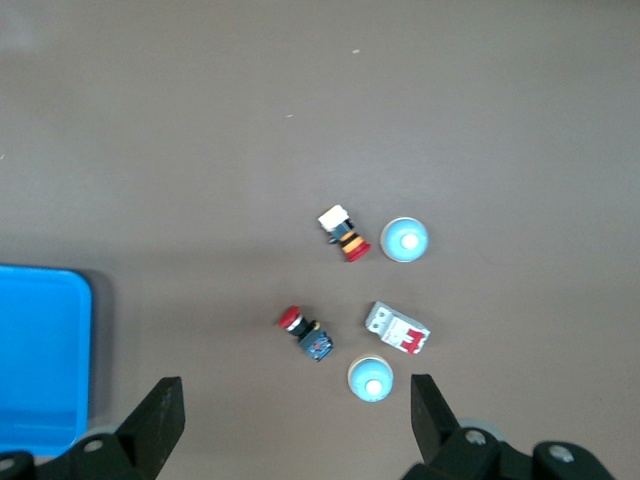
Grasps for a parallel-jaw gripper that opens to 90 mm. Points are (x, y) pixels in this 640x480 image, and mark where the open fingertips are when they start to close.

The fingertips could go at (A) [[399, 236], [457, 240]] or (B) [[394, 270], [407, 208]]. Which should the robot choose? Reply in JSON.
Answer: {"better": "B", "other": "finger_hits_object"}

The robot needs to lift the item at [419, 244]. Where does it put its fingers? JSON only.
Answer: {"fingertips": [[393, 266], [411, 212]]}

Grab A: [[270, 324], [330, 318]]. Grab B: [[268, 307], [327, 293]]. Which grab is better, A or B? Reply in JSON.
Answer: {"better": "A", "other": "slips"}

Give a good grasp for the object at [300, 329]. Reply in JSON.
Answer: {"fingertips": [[292, 343], [323, 315]]}

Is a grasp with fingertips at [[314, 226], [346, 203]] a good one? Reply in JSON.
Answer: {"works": true}

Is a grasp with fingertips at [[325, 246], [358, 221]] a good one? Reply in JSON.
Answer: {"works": true}

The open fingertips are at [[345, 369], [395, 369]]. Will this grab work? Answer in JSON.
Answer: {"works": true}

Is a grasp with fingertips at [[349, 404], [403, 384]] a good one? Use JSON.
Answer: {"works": false, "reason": "slips"}

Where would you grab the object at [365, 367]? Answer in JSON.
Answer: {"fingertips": [[342, 384], [397, 366]]}

